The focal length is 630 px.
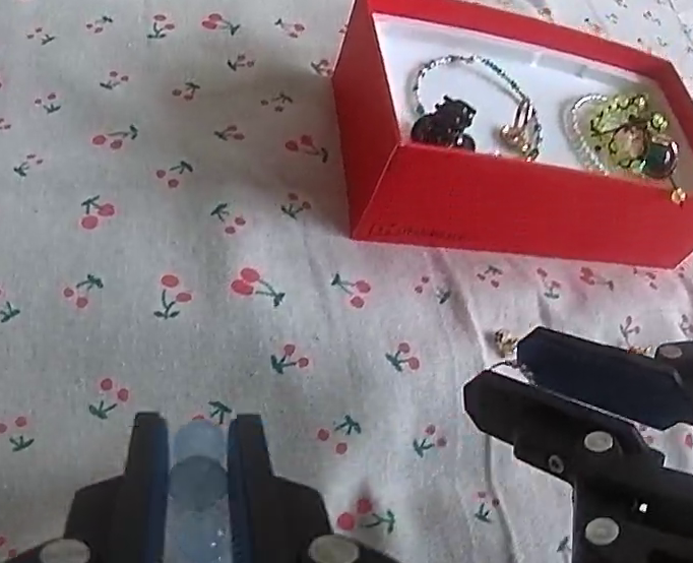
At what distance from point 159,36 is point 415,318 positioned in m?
0.17

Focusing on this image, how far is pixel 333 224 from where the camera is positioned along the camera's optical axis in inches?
9.54

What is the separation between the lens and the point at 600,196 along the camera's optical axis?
22.9 cm

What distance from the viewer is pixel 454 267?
0.25 meters

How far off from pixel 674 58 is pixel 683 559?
0.41 meters

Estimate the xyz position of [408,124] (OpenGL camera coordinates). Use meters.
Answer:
(0.025, 0.059, -0.233)

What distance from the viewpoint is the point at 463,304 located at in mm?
236

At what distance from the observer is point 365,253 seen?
0.24 m

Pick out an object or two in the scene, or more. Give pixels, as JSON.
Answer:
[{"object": "pale blue bead bracelet", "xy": [203, 534]}]

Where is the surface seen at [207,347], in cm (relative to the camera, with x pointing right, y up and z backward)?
(-4.4, -2.1, -19.7)

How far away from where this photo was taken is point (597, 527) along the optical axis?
109 millimetres

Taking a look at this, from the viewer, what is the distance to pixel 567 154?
254 millimetres

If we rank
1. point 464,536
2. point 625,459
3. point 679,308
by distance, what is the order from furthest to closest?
point 679,308, point 464,536, point 625,459

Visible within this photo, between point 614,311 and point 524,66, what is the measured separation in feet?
0.38

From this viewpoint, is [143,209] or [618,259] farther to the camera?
[618,259]

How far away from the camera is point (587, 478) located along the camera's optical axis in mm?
124

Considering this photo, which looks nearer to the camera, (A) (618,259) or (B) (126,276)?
(B) (126,276)

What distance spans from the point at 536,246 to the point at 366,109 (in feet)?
0.30
